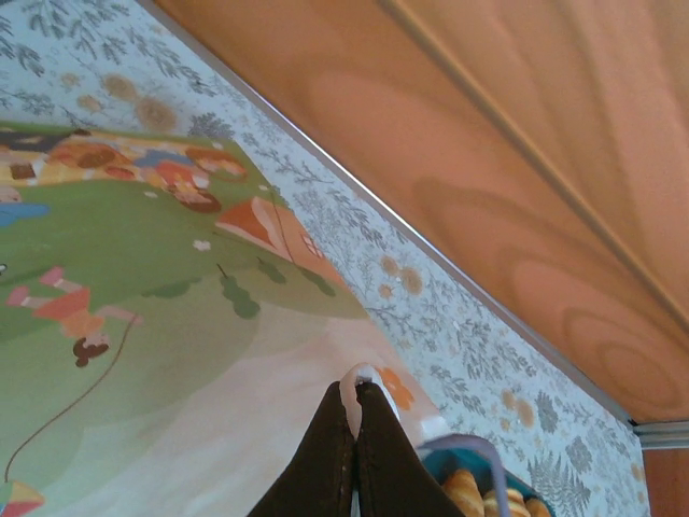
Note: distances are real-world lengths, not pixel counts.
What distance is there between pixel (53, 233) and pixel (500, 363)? approx 22.1 in
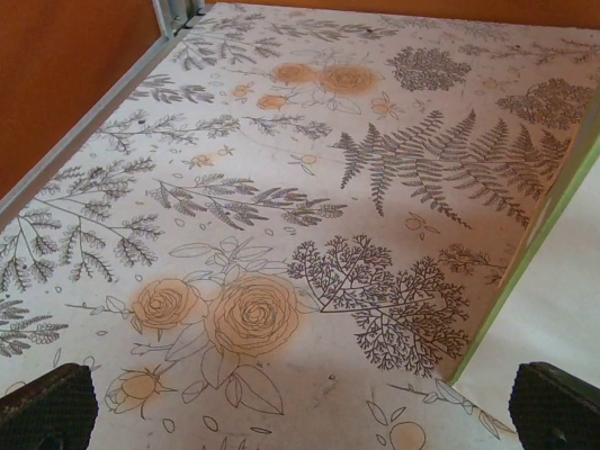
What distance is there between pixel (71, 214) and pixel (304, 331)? approx 5.7 in
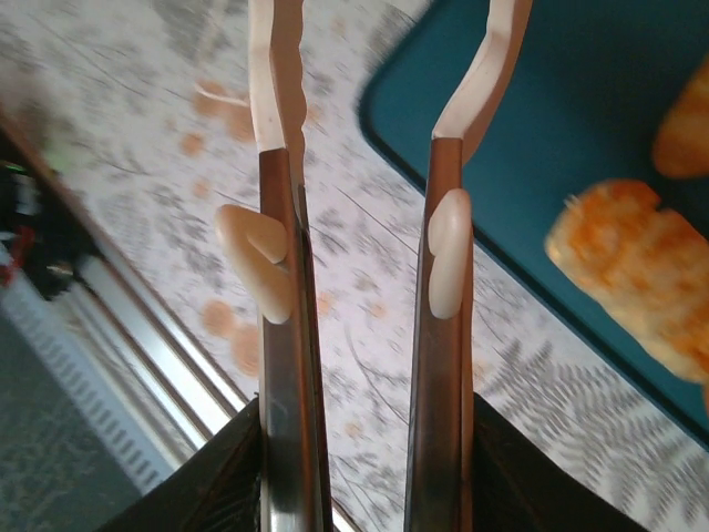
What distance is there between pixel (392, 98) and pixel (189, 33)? approx 7.3 in
